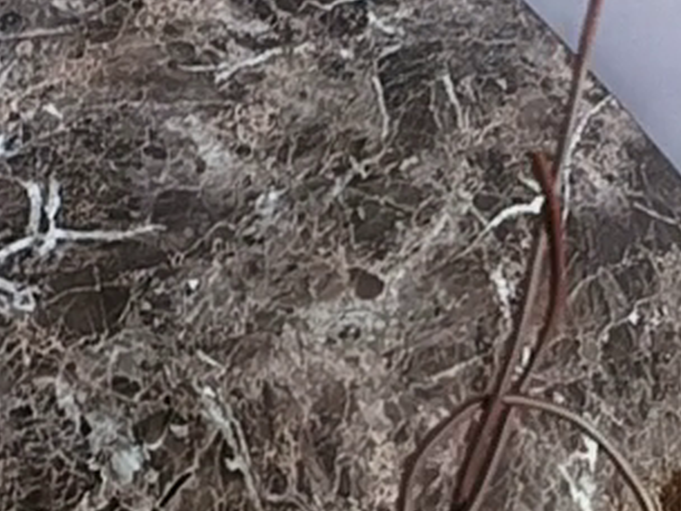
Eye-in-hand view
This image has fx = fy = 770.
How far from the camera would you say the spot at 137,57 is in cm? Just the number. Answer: 34.0
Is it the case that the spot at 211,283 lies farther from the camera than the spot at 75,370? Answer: Yes
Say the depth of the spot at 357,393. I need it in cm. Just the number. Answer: 30.7
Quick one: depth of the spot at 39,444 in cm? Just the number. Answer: 24.0
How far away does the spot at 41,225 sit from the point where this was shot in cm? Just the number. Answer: 27.9
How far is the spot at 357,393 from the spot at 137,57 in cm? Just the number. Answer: 18.1
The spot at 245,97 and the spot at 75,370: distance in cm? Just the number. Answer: 15.9
